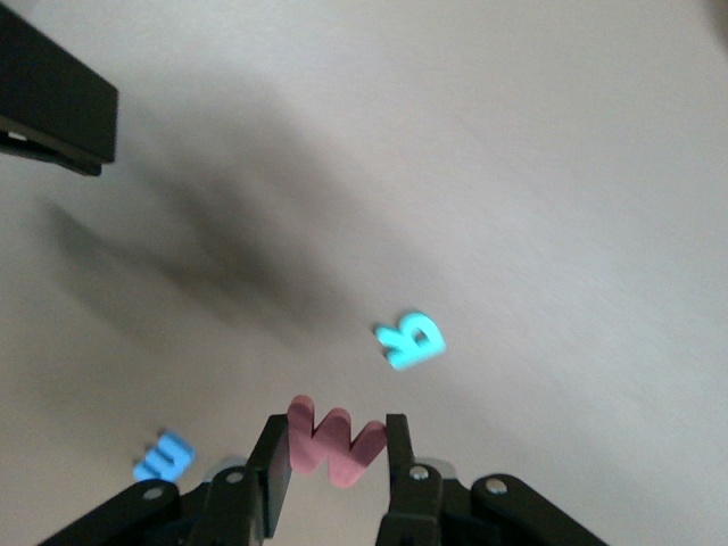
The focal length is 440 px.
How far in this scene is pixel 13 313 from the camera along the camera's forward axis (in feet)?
0.902

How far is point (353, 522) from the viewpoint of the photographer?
289 millimetres

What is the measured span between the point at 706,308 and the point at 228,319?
288mm

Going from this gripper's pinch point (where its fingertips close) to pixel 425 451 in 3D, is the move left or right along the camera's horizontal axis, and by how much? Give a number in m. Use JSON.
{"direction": "right", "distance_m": 0.049}

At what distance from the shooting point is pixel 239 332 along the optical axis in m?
0.271

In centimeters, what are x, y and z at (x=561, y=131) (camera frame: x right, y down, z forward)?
(11.0, -8.1, 24.6)

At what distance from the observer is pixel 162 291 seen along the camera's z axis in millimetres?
269

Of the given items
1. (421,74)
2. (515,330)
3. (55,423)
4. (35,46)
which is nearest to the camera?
(35,46)

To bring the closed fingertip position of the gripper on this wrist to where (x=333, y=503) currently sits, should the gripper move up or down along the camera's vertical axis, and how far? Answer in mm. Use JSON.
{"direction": "down", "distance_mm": 91}

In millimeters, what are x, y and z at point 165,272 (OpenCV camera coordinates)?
(-122, -1, 267)

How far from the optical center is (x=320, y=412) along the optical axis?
27.8 cm

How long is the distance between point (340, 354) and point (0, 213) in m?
0.224

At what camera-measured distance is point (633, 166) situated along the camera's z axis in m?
0.248

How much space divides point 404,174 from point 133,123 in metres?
0.160

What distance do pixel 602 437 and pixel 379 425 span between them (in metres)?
0.196

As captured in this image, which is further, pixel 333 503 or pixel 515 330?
pixel 333 503

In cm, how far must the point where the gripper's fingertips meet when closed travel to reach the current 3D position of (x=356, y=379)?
11.0

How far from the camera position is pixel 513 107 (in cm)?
24.5

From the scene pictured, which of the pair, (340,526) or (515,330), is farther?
(340,526)

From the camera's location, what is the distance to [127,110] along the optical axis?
9.95 inches

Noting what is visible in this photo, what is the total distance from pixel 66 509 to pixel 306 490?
16.5 cm

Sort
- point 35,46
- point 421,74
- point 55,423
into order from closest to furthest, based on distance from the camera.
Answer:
1. point 35,46
2. point 421,74
3. point 55,423

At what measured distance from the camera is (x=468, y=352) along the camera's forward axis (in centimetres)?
26.9

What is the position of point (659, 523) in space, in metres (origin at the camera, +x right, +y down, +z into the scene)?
(0.189, 0.161, 0.282)

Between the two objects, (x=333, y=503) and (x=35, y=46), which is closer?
(x=35, y=46)

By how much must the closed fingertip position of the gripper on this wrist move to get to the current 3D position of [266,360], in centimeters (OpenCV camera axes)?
(-5.1, -0.7, 11.0)

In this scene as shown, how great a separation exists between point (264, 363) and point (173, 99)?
0.540ft
